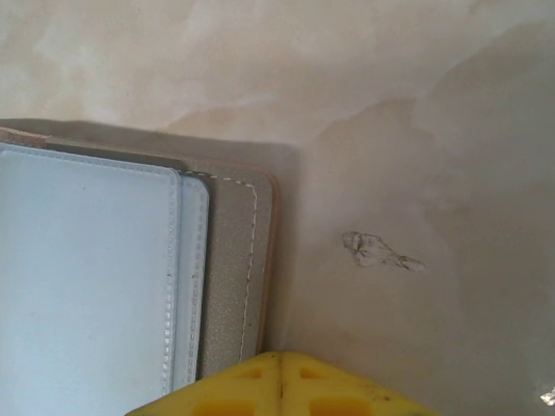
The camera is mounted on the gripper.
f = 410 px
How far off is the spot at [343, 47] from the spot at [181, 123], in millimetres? I get 39 millimetres.
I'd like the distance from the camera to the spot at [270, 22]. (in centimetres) It's 8 centimetres away.
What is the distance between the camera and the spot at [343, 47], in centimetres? Somewhere near 8 centimetres.
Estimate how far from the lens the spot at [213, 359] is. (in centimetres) 9 centimetres.
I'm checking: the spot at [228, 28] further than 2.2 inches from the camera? yes
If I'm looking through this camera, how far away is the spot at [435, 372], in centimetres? 8 centimetres.
